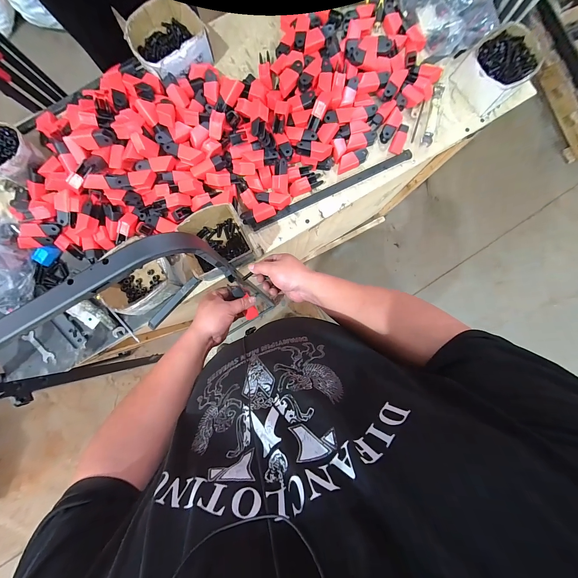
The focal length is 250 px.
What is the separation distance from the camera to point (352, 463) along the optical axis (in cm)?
18.0

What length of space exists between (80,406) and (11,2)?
7.555ft

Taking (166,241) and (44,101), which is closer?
(166,241)

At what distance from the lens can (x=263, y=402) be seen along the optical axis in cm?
26.1

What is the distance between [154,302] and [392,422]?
583 millimetres

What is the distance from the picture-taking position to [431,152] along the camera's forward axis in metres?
0.700

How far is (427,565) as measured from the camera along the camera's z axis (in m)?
0.125

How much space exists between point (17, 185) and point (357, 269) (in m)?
1.391

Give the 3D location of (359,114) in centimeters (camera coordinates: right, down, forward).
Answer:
(18.7, -46.2, 65.4)

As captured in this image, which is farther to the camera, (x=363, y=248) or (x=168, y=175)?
(x=363, y=248)

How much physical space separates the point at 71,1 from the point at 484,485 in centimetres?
147.2

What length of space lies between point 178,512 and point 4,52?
3.605ft

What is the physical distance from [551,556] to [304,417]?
159 millimetres

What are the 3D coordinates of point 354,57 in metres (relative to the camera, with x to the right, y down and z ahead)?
(0.165, -0.584, 0.626)

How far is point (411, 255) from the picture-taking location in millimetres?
1491

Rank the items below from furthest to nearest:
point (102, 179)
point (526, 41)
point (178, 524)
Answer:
point (526, 41) > point (102, 179) > point (178, 524)

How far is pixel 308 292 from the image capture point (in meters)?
0.444

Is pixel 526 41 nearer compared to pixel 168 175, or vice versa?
pixel 168 175

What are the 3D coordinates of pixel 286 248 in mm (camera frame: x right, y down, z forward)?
(-10, -142, 859)

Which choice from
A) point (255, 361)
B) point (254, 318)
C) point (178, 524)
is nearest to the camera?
point (178, 524)

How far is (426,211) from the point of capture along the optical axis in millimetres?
1605

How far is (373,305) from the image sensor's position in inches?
14.67

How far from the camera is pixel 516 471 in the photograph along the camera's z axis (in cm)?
15.0
